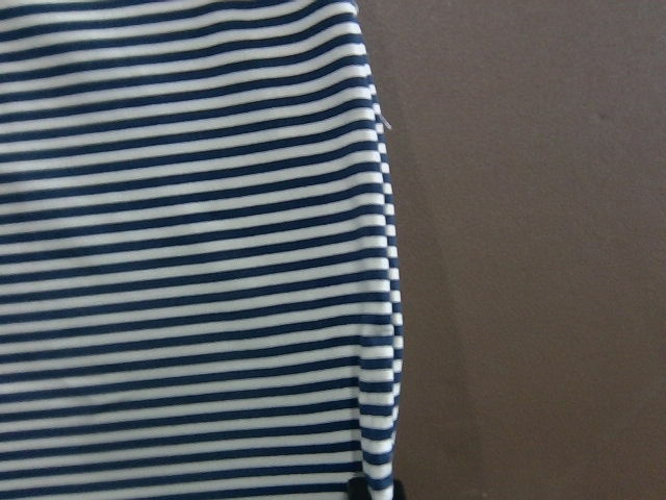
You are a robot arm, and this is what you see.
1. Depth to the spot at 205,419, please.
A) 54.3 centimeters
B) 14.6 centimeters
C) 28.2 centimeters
B
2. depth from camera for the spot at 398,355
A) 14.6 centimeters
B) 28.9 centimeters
A
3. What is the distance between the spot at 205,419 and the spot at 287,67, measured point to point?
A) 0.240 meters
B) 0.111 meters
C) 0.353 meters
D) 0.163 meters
B
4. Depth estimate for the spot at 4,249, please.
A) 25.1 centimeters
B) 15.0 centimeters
B
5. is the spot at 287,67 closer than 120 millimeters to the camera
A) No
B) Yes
A
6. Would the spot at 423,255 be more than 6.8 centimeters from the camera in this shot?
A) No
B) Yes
B
